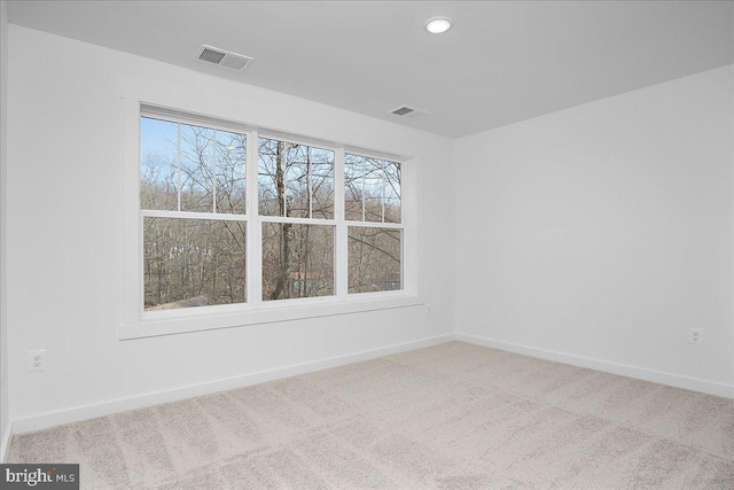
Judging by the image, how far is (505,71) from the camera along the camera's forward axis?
3225 mm

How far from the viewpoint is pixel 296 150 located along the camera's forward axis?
395cm

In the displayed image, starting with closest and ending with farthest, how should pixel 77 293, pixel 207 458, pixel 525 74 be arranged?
1. pixel 207 458
2. pixel 77 293
3. pixel 525 74

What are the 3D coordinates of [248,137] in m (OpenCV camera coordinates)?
(-1.03, -0.94, 3.60)

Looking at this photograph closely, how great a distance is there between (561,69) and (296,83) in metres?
2.09

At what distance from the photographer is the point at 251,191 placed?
3.56 meters

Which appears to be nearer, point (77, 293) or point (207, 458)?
point (207, 458)

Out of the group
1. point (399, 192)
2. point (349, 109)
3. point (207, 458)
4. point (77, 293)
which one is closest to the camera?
point (207, 458)

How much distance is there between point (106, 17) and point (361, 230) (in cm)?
278

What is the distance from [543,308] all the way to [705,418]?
169 cm

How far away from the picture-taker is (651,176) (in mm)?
3527

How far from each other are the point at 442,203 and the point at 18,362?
4.12 metres

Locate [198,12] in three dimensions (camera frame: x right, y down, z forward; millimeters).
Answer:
(-981, -1359, 2416)

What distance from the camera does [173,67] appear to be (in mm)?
3096

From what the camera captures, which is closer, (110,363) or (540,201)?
(110,363)

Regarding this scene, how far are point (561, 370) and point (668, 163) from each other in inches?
79.0

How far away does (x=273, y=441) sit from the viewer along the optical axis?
7.89 ft

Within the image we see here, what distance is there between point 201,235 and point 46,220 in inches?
39.8

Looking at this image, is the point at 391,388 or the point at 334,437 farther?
the point at 391,388

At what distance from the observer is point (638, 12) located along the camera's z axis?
7.82ft

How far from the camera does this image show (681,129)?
3365 mm

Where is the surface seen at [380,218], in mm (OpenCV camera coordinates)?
(147, -295, 4629)

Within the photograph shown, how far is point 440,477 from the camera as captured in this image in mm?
2031
